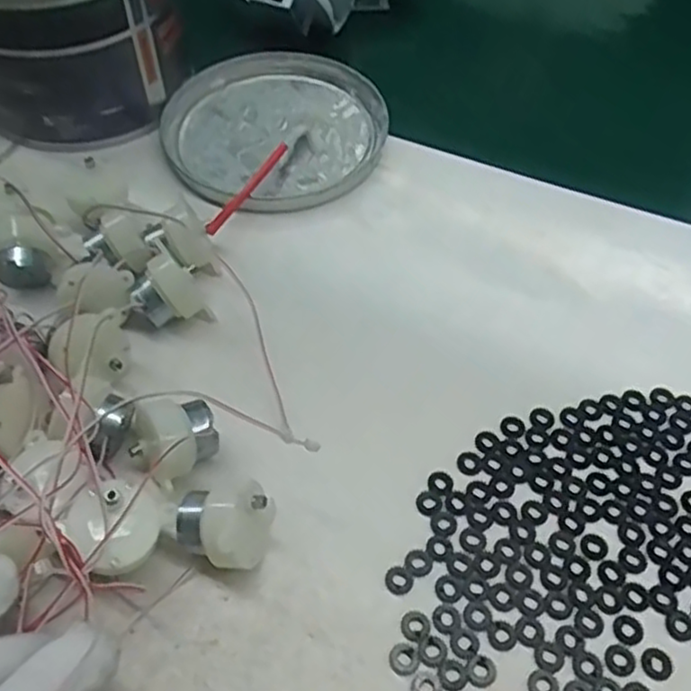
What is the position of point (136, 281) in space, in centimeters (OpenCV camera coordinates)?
(-9.7, -3.0, 32.9)

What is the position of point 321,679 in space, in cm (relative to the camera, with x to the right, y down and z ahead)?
(-0.8, 11.8, 24.9)

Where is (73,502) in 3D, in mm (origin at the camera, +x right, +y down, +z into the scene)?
(-99, 57, 257)

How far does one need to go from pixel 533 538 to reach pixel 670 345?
0.403ft

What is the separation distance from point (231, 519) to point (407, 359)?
0.118m

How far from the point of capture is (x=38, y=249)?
34.4cm

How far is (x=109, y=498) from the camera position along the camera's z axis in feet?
0.829

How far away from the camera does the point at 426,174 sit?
401 millimetres

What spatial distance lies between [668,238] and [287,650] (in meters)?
0.277

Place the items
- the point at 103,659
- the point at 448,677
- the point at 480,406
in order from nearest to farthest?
the point at 103,659
the point at 448,677
the point at 480,406

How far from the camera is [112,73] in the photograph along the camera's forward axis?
1.288 ft

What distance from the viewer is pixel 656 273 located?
35.9 centimetres

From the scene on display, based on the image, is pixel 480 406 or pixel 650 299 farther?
pixel 650 299

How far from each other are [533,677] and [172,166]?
1.039 ft

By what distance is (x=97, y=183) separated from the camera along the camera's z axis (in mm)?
364

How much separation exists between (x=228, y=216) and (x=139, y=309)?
7.3cm

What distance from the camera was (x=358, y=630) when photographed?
25.9 centimetres

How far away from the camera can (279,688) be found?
0.247m

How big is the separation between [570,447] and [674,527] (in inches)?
1.96

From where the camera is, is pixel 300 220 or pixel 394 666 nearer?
pixel 394 666

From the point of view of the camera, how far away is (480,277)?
0.359m

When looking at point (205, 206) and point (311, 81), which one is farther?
point (311, 81)

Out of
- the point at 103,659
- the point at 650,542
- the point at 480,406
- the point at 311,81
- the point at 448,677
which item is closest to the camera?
the point at 103,659
